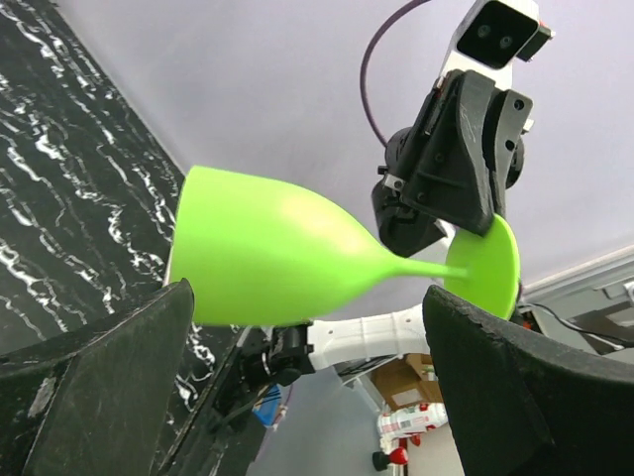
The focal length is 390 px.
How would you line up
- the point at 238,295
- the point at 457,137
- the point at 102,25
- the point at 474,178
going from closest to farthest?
1. the point at 238,295
2. the point at 474,178
3. the point at 457,137
4. the point at 102,25

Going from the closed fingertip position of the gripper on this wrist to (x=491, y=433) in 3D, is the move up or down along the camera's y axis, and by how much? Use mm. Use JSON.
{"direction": "down", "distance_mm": 27}

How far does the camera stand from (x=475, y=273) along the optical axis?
213 millimetres

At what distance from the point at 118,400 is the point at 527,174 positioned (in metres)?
0.775

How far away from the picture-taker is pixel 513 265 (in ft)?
0.628

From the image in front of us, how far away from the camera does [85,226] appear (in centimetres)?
54.3

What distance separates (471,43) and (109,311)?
508 millimetres

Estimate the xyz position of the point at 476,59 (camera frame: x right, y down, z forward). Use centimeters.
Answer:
(12.3, -13.4, 28.3)

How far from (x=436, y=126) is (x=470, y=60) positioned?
0.196 feet

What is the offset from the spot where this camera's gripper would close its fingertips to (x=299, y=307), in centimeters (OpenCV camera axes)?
(-0.3, 1.2, 3.3)

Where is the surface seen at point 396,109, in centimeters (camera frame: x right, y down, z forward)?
(15.5, -23.4, 69.1)

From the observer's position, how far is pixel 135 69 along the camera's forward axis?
771mm

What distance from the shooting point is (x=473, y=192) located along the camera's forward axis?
23.0 cm

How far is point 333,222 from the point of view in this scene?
0.625ft

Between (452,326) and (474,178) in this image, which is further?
(474,178)

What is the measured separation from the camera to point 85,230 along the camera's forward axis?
54.0 cm

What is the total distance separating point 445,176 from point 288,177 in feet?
1.837

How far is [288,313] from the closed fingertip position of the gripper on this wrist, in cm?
3.8

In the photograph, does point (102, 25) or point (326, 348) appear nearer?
point (326, 348)

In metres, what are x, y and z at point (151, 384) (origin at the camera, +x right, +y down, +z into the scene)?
(-0.046, 0.042, 0.113)

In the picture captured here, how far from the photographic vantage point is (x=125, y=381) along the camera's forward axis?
97 millimetres

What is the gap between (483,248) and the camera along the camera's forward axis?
213 mm

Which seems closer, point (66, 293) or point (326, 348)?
point (66, 293)

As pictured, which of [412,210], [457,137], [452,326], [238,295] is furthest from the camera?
[412,210]

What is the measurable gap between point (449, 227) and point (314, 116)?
0.410m

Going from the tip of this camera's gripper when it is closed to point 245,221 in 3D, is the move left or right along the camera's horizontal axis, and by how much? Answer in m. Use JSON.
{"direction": "left", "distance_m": 0.027}

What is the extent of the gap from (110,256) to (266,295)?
1.518 ft
